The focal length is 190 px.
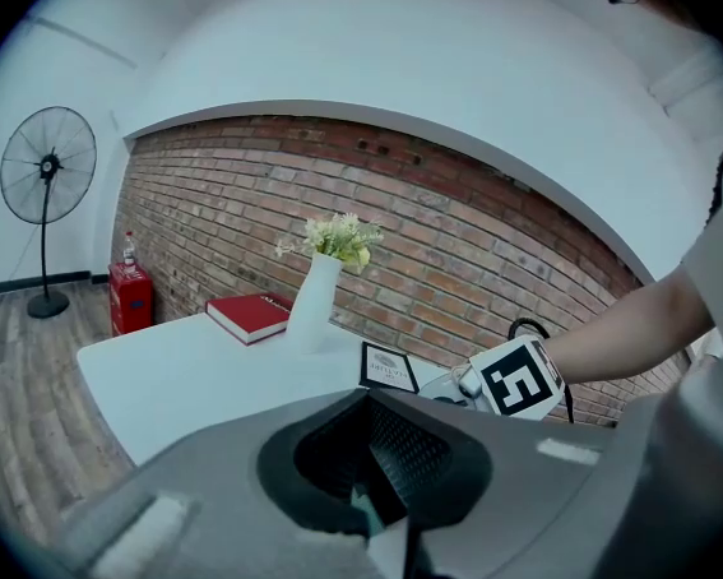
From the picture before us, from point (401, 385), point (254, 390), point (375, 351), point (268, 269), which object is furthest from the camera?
point (268, 269)

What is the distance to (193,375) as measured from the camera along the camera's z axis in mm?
239

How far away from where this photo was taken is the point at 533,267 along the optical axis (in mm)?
525

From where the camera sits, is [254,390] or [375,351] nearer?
[254,390]

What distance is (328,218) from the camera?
631 millimetres

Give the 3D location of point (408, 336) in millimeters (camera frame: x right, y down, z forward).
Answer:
(158, 155, 623)

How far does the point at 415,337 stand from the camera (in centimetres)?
62.0

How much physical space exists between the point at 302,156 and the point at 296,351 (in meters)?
0.67

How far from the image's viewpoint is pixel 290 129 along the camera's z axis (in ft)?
2.03

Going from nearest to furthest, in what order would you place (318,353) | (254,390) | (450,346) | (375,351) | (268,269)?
(254,390) < (318,353) < (375,351) < (450,346) < (268,269)

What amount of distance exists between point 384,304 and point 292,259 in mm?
361

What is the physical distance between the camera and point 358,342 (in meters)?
0.59

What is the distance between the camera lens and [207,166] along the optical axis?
70.8 centimetres

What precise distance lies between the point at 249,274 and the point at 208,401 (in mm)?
589

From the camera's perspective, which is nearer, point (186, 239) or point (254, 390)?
point (254, 390)

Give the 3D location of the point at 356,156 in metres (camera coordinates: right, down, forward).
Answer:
(-0.017, -0.458, 0.592)

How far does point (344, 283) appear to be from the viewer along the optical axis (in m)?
0.64

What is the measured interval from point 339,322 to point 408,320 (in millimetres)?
234

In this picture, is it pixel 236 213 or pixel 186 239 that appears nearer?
pixel 236 213

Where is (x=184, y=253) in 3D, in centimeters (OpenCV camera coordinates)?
(-90.9, -19.5, 78.0)

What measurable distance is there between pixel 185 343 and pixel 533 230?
3.278 feet

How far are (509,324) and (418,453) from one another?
0.69m

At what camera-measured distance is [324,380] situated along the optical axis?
36.4 cm
